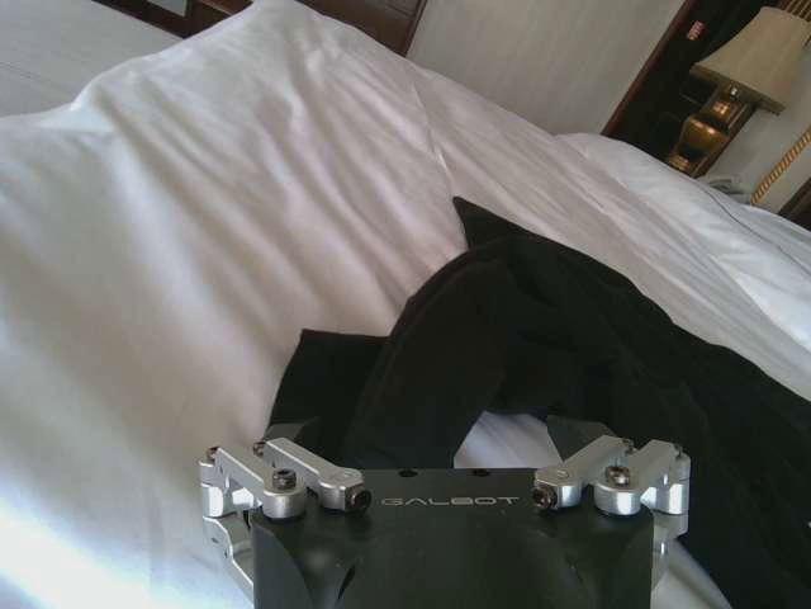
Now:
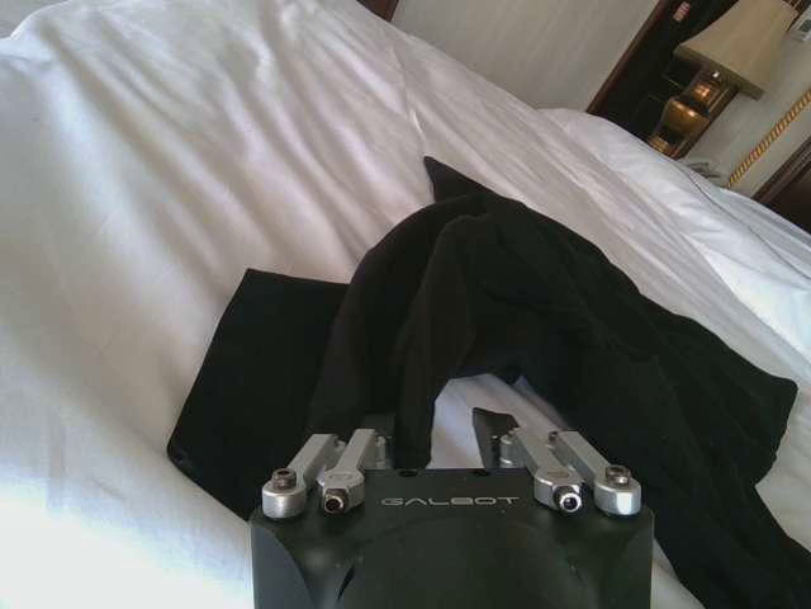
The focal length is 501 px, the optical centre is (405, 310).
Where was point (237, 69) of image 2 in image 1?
[273, 122]
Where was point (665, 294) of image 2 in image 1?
[698, 323]
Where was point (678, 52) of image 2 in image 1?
[694, 72]
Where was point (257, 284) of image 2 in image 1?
[312, 343]
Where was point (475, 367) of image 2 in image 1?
[520, 413]
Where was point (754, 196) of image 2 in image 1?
[780, 211]
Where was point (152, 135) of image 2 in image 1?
[204, 197]
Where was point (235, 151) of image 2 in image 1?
[278, 206]
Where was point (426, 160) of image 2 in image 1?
[455, 200]
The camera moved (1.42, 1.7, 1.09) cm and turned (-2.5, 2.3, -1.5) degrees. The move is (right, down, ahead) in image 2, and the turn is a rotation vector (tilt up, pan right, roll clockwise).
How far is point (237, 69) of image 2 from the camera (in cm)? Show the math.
In image 1: (273, 122)
Lens distortion: small
Without the rotation = (273, 122) rotated by (2.5, -2.3, 1.5) degrees = (254, 91)
Parallax in y = 91 - 69 = 22 px
Pixels from centre = 91 - 310 = -219 px
Depth = (focal length * move down - pixels from centre * move ahead) / parallax = (501 * 1.7 - (-219) * 1.09) / 22 = (851.7 - (-238.71)) / 22 = 1090.41 / 22 = 49.6 cm
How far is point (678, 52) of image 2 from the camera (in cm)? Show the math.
In image 1: (694, 72)
Lens distortion: small
Without the rotation = (694, 72) rotated by (2.5, -2.3, 1.5) degrees = (680, 58)
Parallax in y = 58 - 52 = 6 px, too small to triangulate
Depth by eye ≈ 220.2 cm
